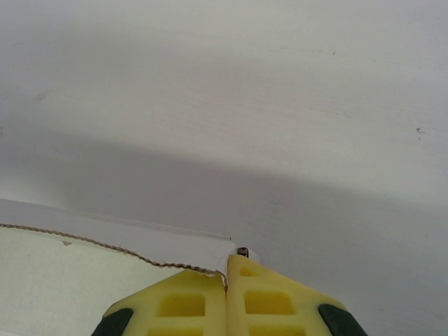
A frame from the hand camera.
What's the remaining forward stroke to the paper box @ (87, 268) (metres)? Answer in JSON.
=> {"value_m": 0.086}
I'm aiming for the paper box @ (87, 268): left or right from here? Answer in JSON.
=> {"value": "left"}
